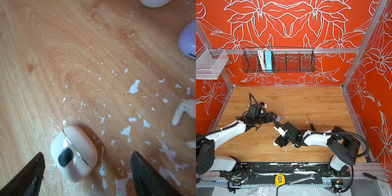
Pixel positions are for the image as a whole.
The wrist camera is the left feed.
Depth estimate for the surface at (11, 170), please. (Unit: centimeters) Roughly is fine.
15
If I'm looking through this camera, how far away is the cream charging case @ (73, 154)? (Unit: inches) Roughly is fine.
5
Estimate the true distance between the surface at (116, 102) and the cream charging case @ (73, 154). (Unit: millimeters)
78
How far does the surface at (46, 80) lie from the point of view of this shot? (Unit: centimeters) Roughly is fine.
17
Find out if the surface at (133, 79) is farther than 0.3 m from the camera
nope
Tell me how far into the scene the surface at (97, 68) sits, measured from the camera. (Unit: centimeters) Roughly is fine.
17
